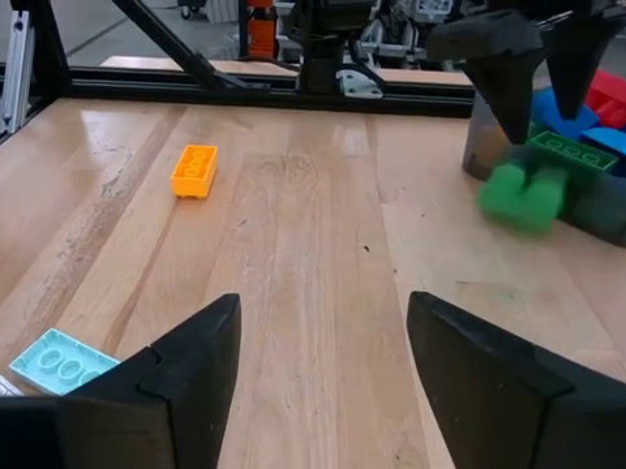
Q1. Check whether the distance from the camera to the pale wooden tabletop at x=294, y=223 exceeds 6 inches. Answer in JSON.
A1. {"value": true}

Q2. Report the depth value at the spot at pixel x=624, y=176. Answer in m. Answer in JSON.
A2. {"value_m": 0.371}

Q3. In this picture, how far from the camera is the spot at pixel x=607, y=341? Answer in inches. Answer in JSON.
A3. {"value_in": 11.7}

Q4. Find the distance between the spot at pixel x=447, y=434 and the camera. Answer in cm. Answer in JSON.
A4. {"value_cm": 8.7}

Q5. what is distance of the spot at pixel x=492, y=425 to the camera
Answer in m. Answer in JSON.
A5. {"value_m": 0.072}

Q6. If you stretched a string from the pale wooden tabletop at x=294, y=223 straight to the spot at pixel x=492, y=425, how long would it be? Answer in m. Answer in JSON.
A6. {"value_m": 0.309}

